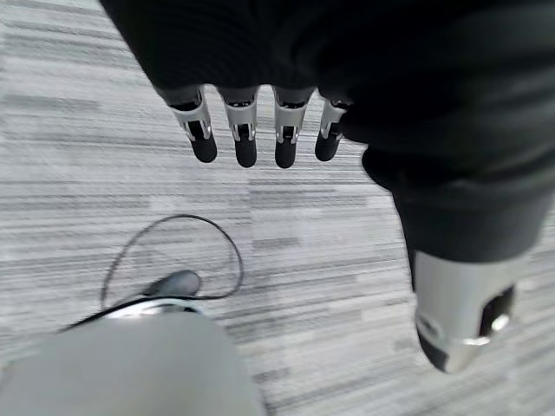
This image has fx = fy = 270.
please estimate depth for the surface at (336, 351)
29.1 in
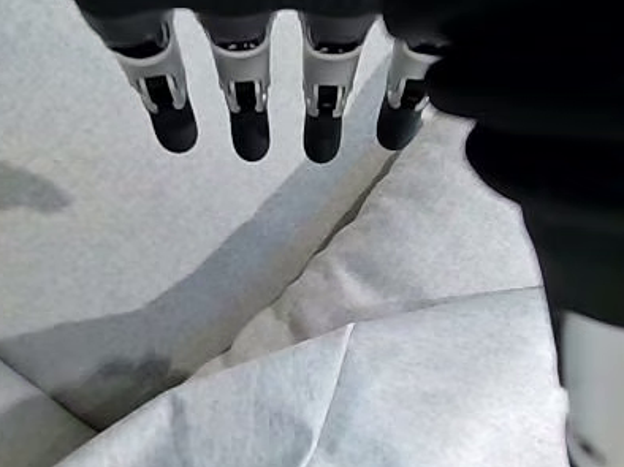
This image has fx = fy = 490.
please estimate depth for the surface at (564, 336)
3.1 in
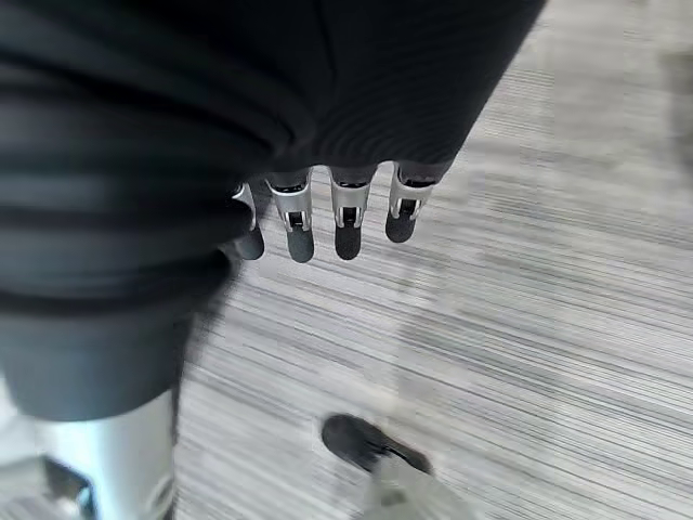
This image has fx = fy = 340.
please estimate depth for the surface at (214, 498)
25.8 in
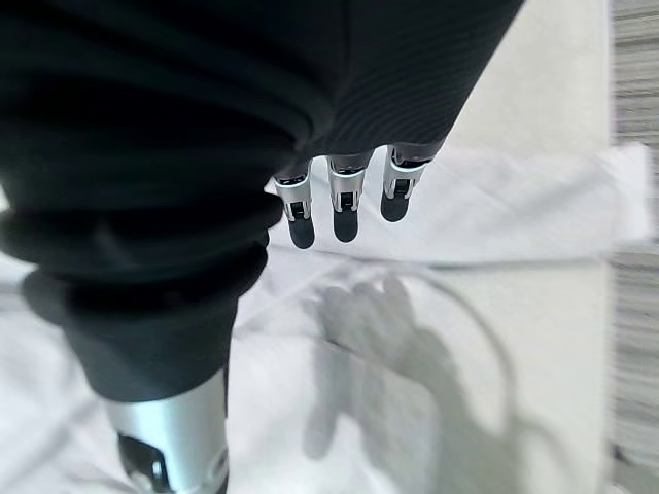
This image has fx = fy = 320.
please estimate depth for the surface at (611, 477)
8.2 in
